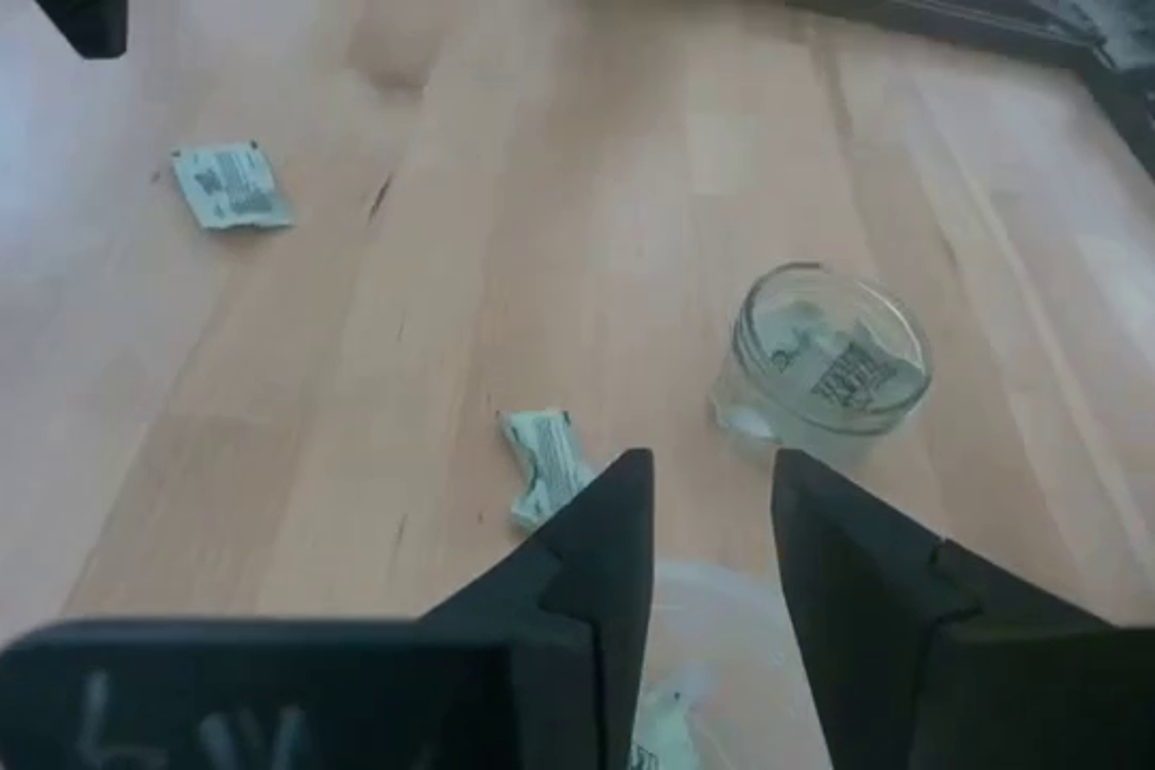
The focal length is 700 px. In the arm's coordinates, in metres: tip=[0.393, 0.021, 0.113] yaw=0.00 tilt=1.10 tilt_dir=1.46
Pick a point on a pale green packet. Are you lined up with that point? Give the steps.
Pale green packet: at (223, 172)
Spot straight below the gripper: (600, 729)
Error right in the image ≈ -0.176 m
Error up in the image ≈ 0.205 m
Image right, in the arm's axes = (cos(yaw), sin(yaw)) = (cos(0.00), sin(0.00)) = (1.000, 0.000)
Image up, in the arm's axes = (-sin(yaw), cos(yaw)) = (0.000, 1.000)
Move = error right × image right + error up × image up = -0.176 × (1.000, 0.000) + 0.205 × (0.000, 1.000) = (-0.176, 0.205) m
Goal = tip + move = (0.393, 0.021) + (-0.176, 0.205) = (0.217, 0.226) m
Length of the move = √((-0.176)² + 0.205²) = 0.270 m
Lined up (within 0.02 m)? 0.270 ≥ 0.02, so no
